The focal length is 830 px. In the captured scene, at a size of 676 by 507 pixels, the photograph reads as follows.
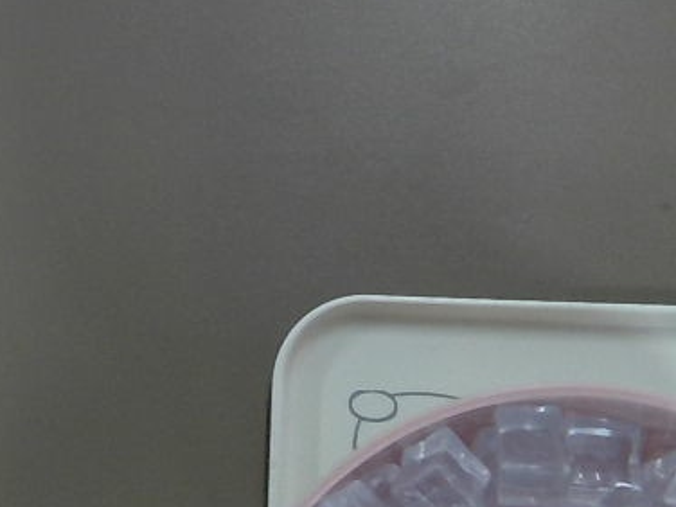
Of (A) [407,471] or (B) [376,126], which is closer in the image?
(A) [407,471]

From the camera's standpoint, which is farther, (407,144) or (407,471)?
(407,144)

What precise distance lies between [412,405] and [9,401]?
0.519 feet

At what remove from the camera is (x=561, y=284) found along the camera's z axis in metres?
0.326

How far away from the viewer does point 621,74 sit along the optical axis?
1.101ft

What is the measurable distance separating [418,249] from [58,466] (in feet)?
0.540

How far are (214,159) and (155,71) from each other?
44 millimetres

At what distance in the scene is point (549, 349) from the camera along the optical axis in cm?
32.0

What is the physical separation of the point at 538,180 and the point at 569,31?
6.1cm

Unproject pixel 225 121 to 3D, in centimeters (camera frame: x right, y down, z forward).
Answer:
(-4.5, -5.3, 33.3)

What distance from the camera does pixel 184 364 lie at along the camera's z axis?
0.322 meters

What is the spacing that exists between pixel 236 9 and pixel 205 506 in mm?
198

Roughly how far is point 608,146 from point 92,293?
21.0 cm

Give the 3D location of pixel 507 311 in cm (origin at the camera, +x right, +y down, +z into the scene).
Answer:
(6.4, 2.2, 31.8)

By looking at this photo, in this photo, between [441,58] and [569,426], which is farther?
[441,58]

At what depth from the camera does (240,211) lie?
1.079 ft

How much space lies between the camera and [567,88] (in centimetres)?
33.5

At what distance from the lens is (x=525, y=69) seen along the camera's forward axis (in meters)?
0.336

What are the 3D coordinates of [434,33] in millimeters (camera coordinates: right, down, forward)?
(38, -88, 337)

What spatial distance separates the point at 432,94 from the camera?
33.5 cm

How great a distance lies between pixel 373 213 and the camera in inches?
12.95
